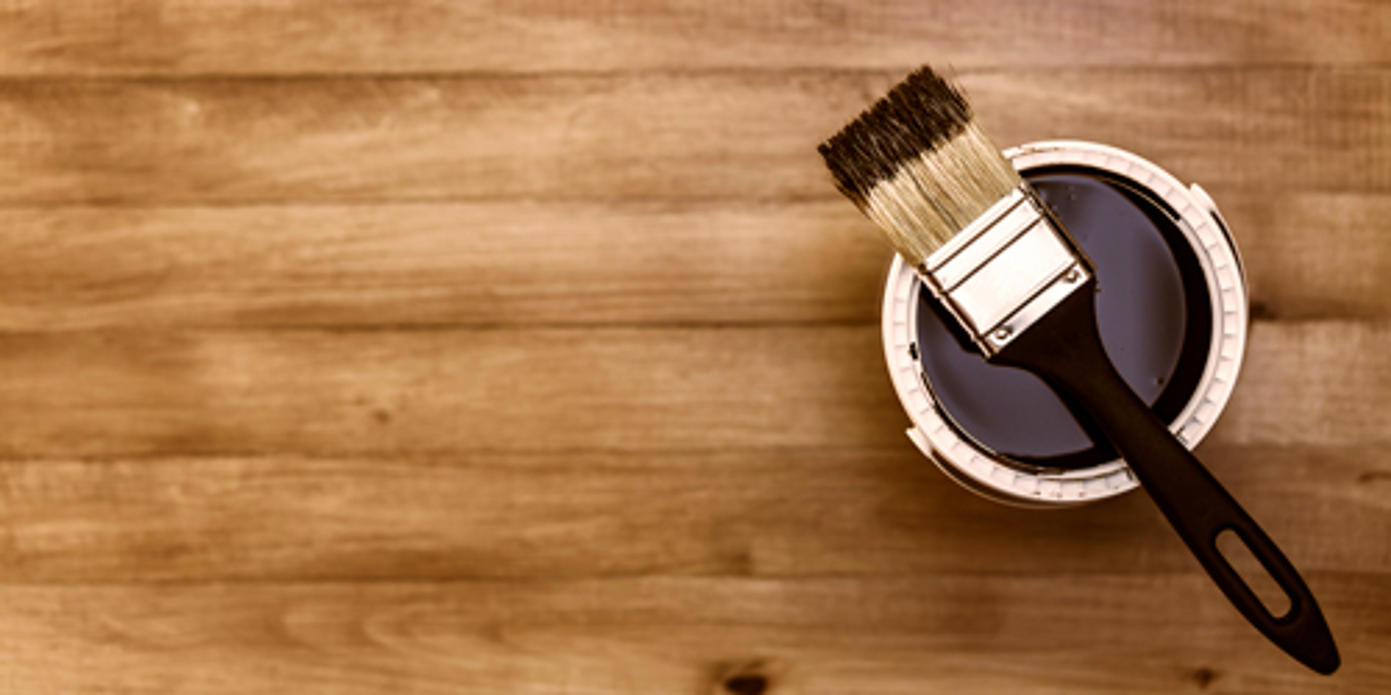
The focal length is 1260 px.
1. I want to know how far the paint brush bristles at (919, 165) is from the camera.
Seen from the camera, the paint brush bristles at (919, 165) lies at a depth of 43.2 centimetres.
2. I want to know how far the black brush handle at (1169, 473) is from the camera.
Seen from the camera, the black brush handle at (1169, 473) lies at a depth of 40.4 centimetres.
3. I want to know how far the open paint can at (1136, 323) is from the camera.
Seen from the camera, the open paint can at (1136, 323) lies at a depth of 44.5 centimetres.
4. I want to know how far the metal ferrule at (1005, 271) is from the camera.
Seen from the camera, the metal ferrule at (1005, 271) lies at a depth of 41.2 centimetres.
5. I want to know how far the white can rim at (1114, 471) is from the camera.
Seen from the camera, the white can rim at (1114, 471) lies at a depth of 43.5 centimetres.
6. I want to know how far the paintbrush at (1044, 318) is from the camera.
Seen from the camera, the paintbrush at (1044, 318) lies at a depth of 41.0 centimetres.
